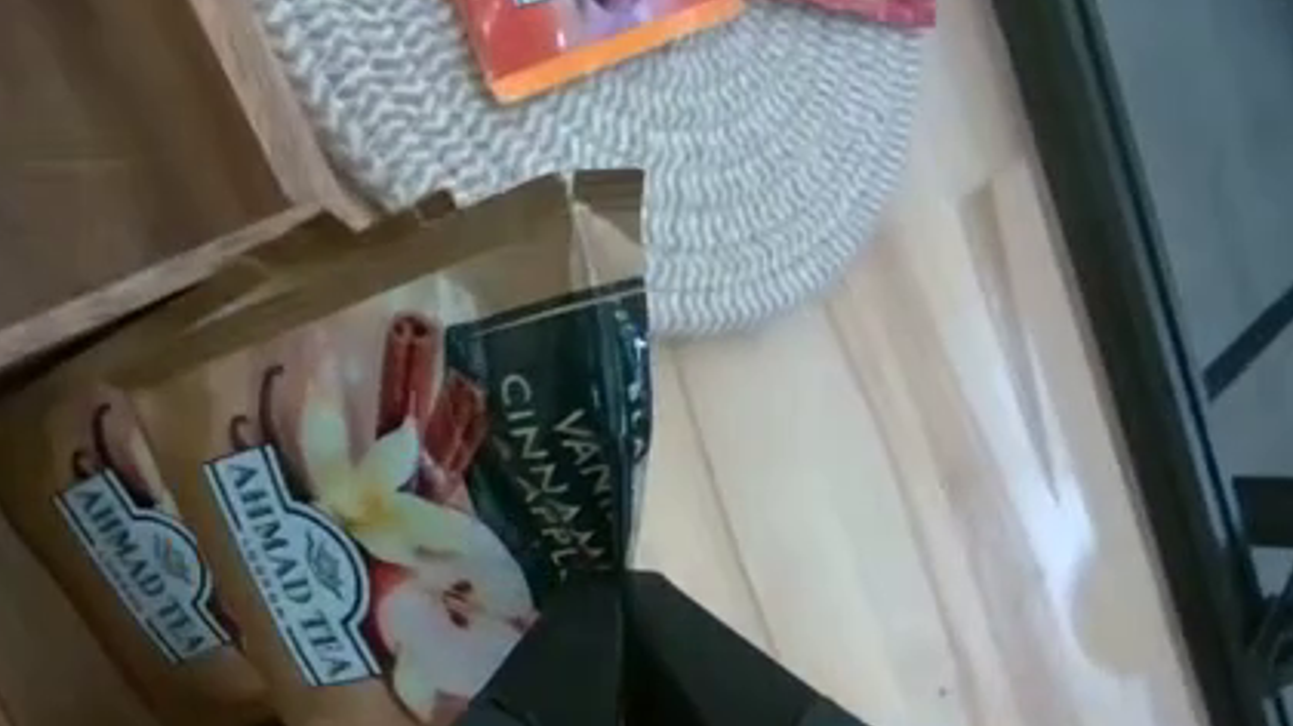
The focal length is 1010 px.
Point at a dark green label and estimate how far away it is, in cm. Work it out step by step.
Pixel: (555, 355)
Edges: (479, 458), (649, 431)
Size in the image = sqrt((649 - 479)**2 + (458 - 431)**2) = 172 px
True size ~ 1.9 cm
Depth = focal length * true size / size in the image = 1010 * 1.9 / 172 = 11.2 cm
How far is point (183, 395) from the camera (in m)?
0.12
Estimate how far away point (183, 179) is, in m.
0.17
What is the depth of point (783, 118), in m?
0.25
